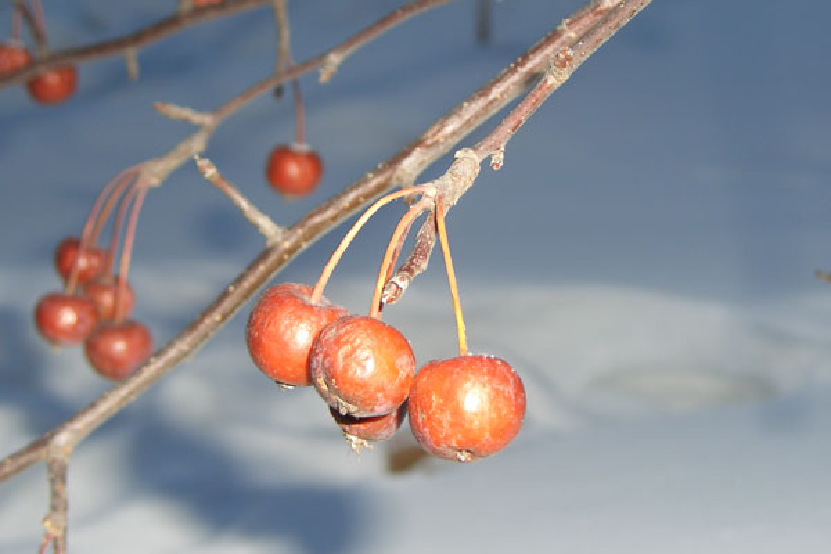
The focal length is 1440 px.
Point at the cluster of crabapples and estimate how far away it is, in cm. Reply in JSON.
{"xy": [382, 371], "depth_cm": 18.5}
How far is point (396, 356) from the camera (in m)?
0.186
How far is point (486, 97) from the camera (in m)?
0.238
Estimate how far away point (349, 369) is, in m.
0.183
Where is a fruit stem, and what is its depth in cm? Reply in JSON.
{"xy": [450, 277], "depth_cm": 19.0}
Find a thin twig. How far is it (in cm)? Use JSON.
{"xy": [240, 201], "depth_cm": 25.4}
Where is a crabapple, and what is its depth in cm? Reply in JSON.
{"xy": [466, 406], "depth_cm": 18.6}
